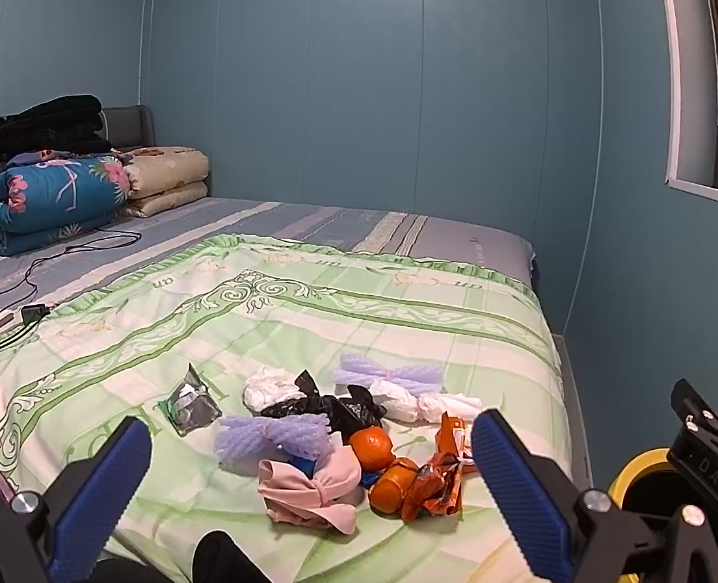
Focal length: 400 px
> What's the distance from my viewpoint to point (344, 25)? (Unit: feet) Tell me briefly.
About 5.5 feet from the camera.
> What's the distance from my viewpoint to point (372, 43)? (Unit: feet) Tell me briefly.
About 5.5 feet from the camera.
> What's the distance from my viewpoint to point (258, 208)? (Unit: feet) Tell me briefly.
About 6.2 feet from the camera.
> What's the distance from my viewpoint to point (419, 81)? (Unit: feet) Tell me briefly.
About 5.5 feet from the camera.
> What's the distance from my viewpoint to point (166, 84)? (Unit: feet) Tell me briefly.
About 6.9 feet from the camera.
> What's the distance from my viewpoint to point (400, 349)? (Unit: feet) Tell me briefly.
About 2.1 feet from the camera.
> How much distance separates the camera from point (246, 387)? (Unit: feet) Tell me briefly.
Its depth is about 1.6 feet.
